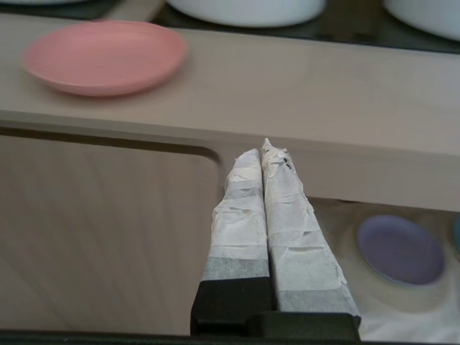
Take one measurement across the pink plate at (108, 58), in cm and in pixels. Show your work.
True span ≈ 19.6 cm
Opposite edges: (25, 58), (185, 58)
Span in pixels = 185 - 25 = 160 px
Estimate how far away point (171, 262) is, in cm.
53.7
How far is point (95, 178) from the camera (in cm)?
40.0
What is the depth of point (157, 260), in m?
0.54
